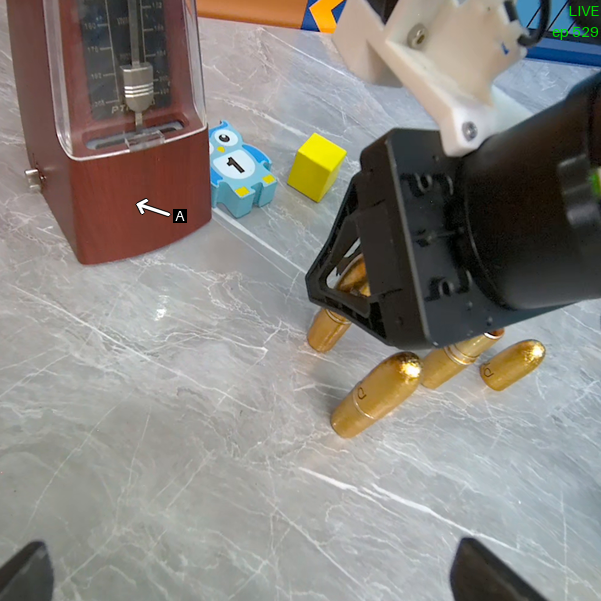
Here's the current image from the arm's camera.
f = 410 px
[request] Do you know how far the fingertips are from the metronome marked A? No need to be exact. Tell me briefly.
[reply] Something like 0.19 m.
